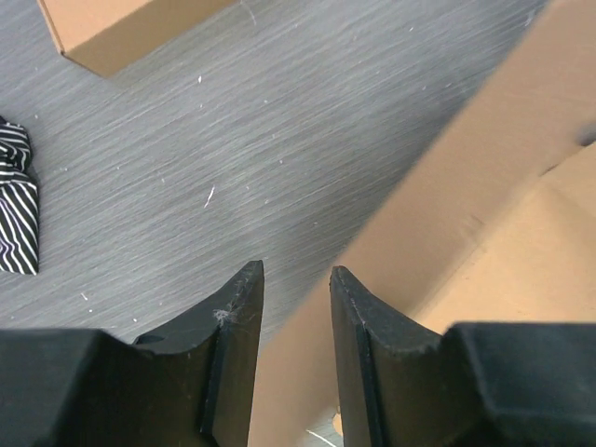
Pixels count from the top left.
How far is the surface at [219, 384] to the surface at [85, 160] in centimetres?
around 41.0 cm

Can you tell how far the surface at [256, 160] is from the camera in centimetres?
around 36.9 cm

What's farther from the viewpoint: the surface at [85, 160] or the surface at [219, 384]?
the surface at [85, 160]

